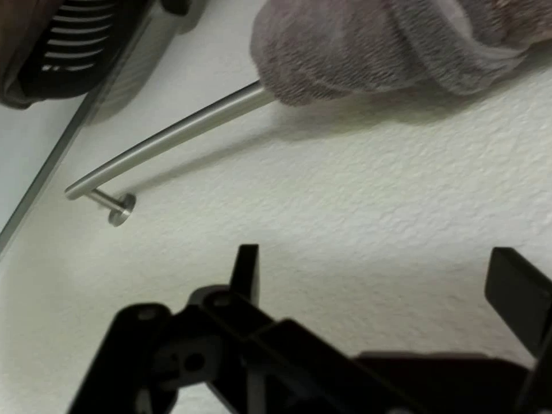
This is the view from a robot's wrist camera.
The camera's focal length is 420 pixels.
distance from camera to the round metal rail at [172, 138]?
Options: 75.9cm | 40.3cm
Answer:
40.3cm
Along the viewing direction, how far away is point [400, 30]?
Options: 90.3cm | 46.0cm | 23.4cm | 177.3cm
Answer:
23.4cm
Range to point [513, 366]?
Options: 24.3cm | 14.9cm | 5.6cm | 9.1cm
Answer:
9.1cm
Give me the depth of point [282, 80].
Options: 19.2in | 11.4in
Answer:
11.4in
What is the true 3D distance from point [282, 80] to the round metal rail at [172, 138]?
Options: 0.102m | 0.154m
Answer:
0.154m
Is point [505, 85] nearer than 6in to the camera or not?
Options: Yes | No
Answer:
No
